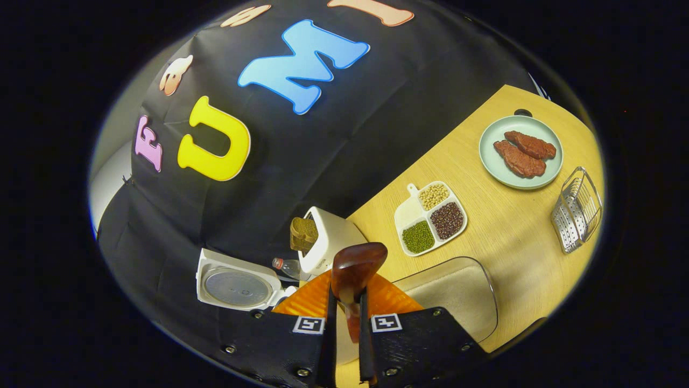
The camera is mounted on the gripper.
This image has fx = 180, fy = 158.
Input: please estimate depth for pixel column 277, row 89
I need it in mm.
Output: It's 388 millimeters away.
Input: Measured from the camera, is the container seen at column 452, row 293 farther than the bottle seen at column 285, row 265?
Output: Nope.
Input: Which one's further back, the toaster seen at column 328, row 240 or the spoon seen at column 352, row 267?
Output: The toaster.
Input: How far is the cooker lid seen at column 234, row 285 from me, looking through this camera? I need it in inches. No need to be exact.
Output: Around 12 inches.
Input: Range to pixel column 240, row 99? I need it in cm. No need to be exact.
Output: It's 38 centimeters away.
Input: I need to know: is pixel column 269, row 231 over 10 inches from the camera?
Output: Yep.
